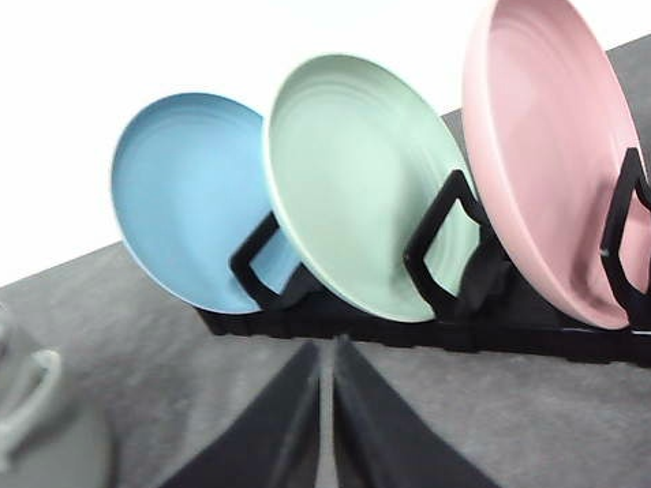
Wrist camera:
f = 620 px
camera to pixel column 400, row 70 distance pls
1) 0.332m 2) 0.721m 3) 0.153m 4) 1.566m
Answer: 2) 0.721m
camera to pixel column 276, row 70 distance pls
1) 1.582m 2) 0.728m 3) 0.335m
Answer: 2) 0.728m
camera to pixel column 388, row 4 distance pls
1) 0.160m 2) 0.420m 3) 0.260m 4) 0.680m
Answer: 4) 0.680m
camera to pixel column 163, row 319 distance pls
1) 0.274m 2) 0.935m 3) 0.621m 4) 0.412m
Answer: 3) 0.621m
camera to pixel column 288, row 356 distance pls
1) 0.850m 2) 0.488m
Answer: 2) 0.488m
camera to pixel column 68, row 247 distance pls
1) 0.875m 2) 0.547m 3) 1.399m
Answer: 1) 0.875m
How far off is pixel column 400, row 70 from pixel column 163, row 319?
1) 0.390m 2) 0.240m
Answer: 1) 0.390m
Please tell me the depth of pixel column 328, row 210 as seen from the camera.
1) 0.579m 2) 0.411m
Answer: 2) 0.411m
